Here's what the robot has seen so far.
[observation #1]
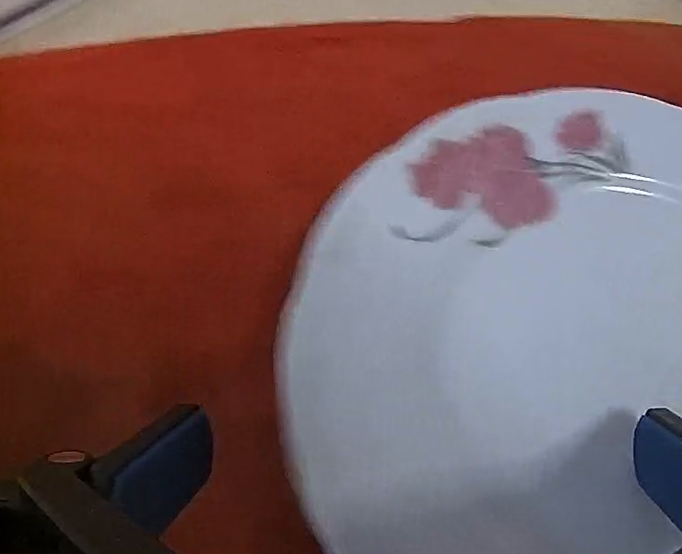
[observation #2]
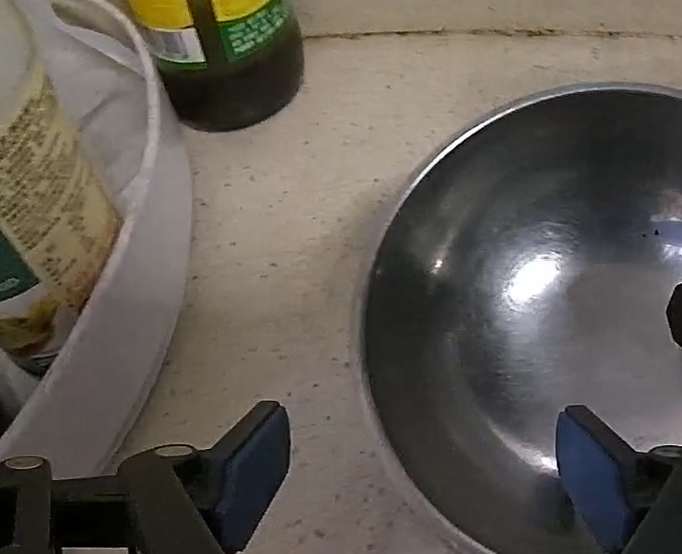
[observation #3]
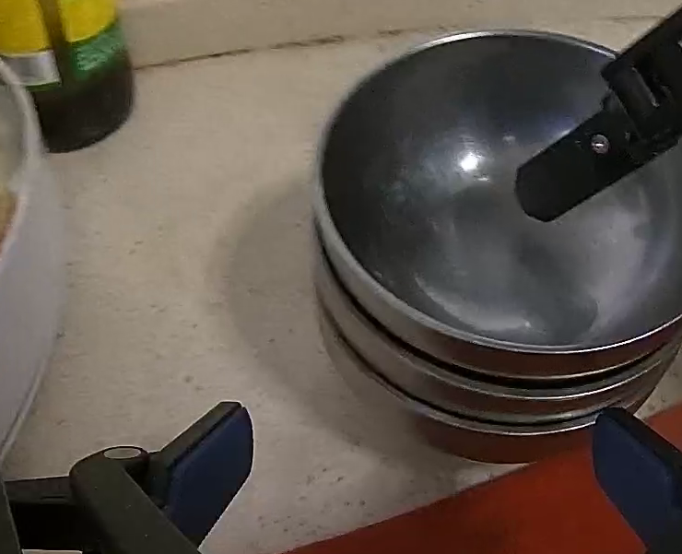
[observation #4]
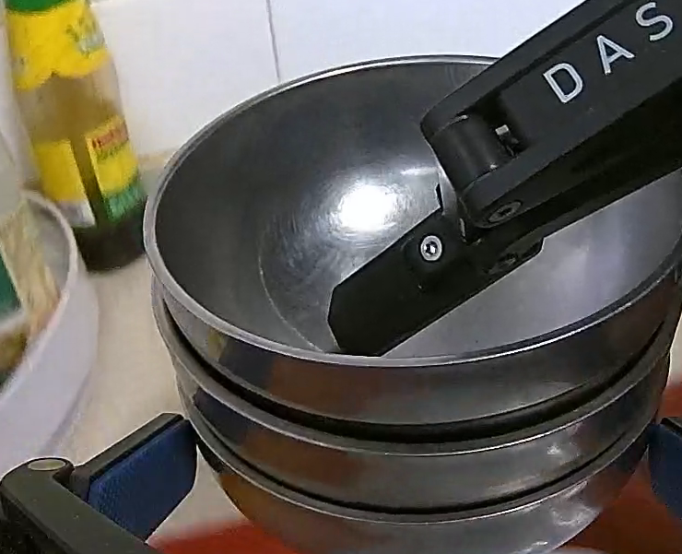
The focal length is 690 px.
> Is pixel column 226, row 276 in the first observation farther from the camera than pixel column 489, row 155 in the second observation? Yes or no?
yes
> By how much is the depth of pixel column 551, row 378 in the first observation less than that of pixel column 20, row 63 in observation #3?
143 millimeters
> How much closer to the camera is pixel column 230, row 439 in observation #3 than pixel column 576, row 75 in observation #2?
163 millimeters
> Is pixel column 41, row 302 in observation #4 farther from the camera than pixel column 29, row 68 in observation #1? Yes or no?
yes
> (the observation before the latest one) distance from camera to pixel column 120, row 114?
about 323 millimeters
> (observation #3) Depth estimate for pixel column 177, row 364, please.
about 238 millimeters
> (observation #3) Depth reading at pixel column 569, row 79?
about 199 millimeters
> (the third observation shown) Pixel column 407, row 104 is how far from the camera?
about 198 millimeters
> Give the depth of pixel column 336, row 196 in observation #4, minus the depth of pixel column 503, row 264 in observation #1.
34 millimeters
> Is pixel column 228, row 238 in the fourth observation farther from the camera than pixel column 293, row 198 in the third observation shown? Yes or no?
no
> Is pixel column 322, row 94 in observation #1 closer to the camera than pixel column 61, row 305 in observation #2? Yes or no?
no
